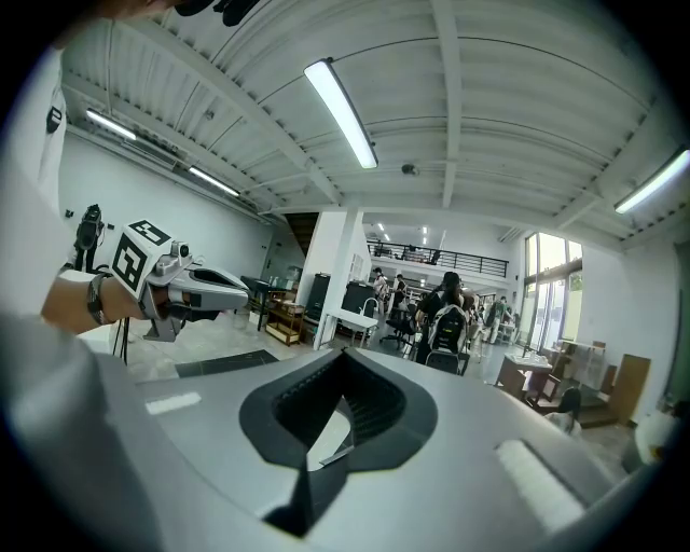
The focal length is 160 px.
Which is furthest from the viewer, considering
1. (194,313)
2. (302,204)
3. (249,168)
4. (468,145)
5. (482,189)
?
(302,204)

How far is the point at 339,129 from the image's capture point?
152.6cm

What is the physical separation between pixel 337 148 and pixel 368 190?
0.966 m

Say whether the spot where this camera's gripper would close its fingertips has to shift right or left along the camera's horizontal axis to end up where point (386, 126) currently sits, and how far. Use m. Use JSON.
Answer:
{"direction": "right", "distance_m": 0.440}

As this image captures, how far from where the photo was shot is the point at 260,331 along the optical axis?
274.4 centimetres

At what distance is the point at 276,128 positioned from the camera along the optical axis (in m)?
1.535

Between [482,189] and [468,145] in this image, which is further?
[482,189]

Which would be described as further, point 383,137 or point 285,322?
point 285,322

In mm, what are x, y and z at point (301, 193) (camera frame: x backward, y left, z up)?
(-3195, 907, 1593)

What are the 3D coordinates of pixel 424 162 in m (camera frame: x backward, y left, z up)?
(-1.462, -0.849, 1.144)

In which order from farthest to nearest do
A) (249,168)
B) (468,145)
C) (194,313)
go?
(249,168) → (468,145) → (194,313)

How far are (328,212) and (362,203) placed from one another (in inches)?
39.97

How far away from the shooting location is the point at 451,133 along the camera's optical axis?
1027 millimetres

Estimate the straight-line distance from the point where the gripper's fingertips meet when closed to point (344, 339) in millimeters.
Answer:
2949

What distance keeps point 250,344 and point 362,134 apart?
303.7 cm

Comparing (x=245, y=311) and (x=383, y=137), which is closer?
(x=383, y=137)

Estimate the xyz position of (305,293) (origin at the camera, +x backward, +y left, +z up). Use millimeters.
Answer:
(-3353, 817, -511)

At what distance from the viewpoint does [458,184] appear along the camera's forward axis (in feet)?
6.002

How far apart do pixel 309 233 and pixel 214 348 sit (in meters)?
3.467

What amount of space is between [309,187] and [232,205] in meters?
2.627

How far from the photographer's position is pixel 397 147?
5.198 feet

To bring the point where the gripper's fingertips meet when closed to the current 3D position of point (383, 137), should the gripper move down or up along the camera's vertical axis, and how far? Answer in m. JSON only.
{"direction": "up", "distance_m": 1.516}

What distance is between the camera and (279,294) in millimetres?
3092

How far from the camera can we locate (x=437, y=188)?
2.063 meters

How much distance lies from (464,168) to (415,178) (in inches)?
26.30

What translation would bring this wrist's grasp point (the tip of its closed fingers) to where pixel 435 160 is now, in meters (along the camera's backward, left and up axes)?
(-1.261, -0.933, 1.174)

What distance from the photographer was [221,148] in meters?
1.983
